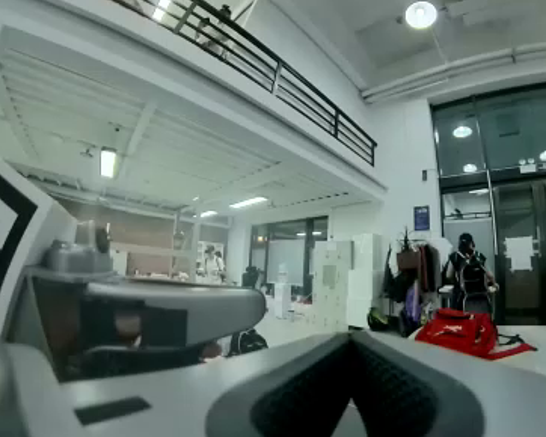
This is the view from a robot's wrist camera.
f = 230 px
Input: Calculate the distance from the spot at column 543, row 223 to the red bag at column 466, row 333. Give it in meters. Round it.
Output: The distance is about 3.43 meters.
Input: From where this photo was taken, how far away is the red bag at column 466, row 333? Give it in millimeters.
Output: Estimated at 659 millimeters.
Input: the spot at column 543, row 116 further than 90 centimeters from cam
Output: Yes
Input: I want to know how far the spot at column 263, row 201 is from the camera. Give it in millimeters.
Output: Approximately 4304 millimeters.
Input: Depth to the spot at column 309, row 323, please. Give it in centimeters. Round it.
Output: It's roughly 430 centimeters from the lens.
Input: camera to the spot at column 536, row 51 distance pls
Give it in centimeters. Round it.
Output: Looks like 157 centimeters.
